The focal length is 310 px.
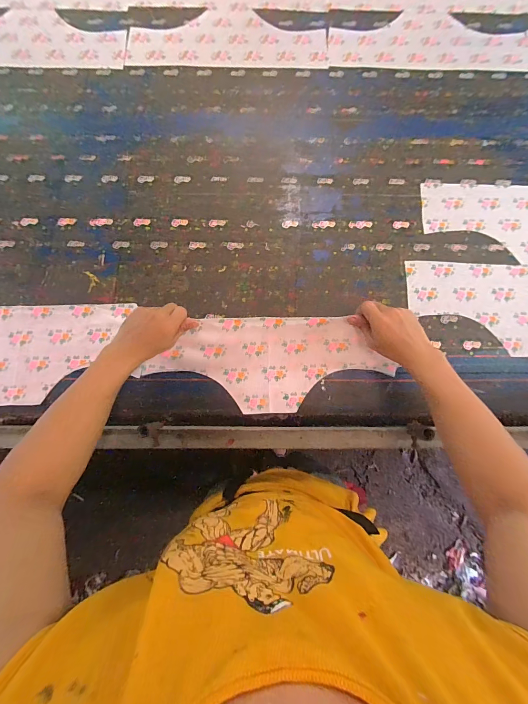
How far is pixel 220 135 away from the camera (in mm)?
677

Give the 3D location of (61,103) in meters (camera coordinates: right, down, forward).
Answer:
(-0.457, -0.562, 0.693)

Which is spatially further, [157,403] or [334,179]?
[334,179]

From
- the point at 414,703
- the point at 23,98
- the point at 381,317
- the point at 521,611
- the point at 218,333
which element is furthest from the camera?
the point at 23,98

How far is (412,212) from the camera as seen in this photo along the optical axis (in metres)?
0.635

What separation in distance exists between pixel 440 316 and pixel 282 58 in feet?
2.288

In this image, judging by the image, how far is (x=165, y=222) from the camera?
2.059ft

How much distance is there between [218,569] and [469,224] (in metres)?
0.747

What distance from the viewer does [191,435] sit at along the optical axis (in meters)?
0.567

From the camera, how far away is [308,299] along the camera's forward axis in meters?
0.600

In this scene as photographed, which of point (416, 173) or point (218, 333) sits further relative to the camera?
point (416, 173)

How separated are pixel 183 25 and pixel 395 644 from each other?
3.785ft

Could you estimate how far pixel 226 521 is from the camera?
0.410 metres

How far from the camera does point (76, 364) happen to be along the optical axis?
0.573m

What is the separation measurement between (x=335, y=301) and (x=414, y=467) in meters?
1.238

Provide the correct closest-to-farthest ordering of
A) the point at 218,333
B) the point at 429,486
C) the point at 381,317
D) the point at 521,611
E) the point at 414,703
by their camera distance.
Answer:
the point at 414,703 < the point at 521,611 < the point at 381,317 < the point at 218,333 < the point at 429,486

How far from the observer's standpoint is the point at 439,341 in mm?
578

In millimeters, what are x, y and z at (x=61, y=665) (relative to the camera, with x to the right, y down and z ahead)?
(-126, 195, 190)

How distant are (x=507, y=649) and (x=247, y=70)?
101.0 cm

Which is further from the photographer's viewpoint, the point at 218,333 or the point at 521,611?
the point at 218,333

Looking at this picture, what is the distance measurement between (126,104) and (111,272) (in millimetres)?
408

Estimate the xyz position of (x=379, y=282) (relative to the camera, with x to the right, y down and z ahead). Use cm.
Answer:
(22.9, -13.7, 60.7)

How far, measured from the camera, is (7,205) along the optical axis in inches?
24.94
